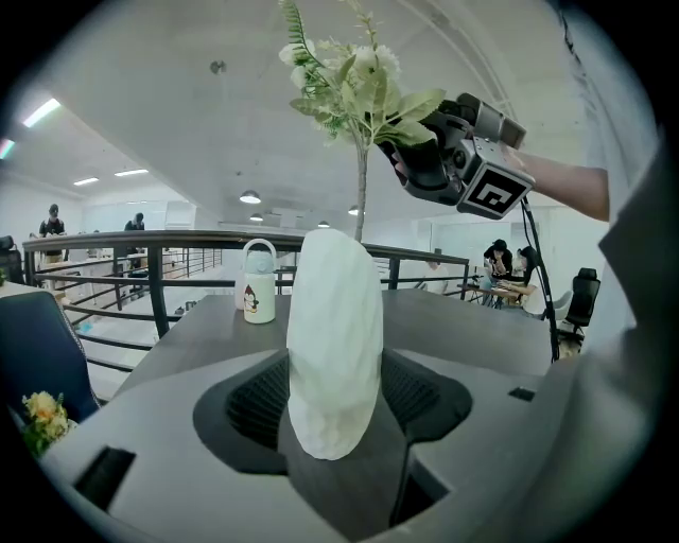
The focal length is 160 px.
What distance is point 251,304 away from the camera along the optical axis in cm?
36.9

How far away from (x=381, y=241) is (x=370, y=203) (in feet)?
4.948

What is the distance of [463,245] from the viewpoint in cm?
448.9

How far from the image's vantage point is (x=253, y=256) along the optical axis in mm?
372

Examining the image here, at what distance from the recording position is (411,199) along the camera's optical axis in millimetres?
4397

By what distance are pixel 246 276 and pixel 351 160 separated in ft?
14.552

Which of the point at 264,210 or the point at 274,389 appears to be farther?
the point at 264,210

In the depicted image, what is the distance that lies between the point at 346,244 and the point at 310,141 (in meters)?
4.171

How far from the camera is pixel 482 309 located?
580mm

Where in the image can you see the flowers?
(355,75)

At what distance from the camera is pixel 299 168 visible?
3.877 meters

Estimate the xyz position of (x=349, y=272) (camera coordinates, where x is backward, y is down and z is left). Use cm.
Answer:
(-8.9, 0.0, -0.5)

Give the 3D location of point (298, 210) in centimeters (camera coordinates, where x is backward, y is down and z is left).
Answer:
(-618.4, -255.4, 170.6)

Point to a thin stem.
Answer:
(361, 195)

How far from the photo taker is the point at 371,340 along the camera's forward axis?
0.094 metres

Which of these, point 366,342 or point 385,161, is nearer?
point 366,342

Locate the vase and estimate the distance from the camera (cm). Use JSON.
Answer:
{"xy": [333, 349], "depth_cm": 8.5}

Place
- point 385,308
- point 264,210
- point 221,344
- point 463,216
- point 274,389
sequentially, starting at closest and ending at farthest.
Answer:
point 274,389 → point 221,344 → point 385,308 → point 463,216 → point 264,210

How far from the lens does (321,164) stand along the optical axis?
3.810m

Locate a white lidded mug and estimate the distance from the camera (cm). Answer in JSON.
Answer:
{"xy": [259, 295], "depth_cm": 37.2}

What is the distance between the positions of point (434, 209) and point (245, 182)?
569.1 cm
